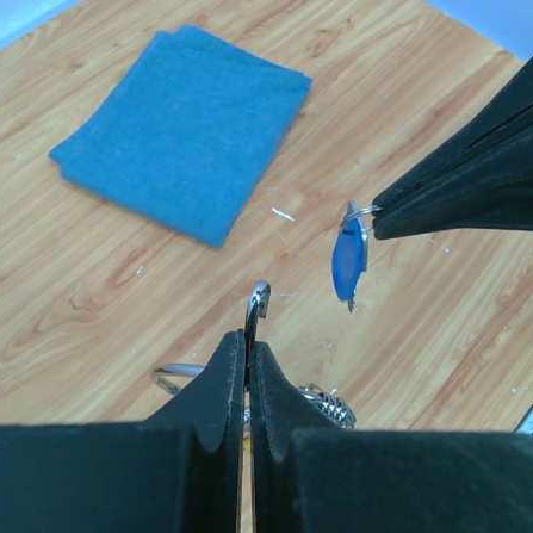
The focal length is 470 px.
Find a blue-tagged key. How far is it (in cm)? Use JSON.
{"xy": [352, 245], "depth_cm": 15.4}
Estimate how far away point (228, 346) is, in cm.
13.1
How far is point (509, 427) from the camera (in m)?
0.41
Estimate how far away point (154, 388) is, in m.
0.42
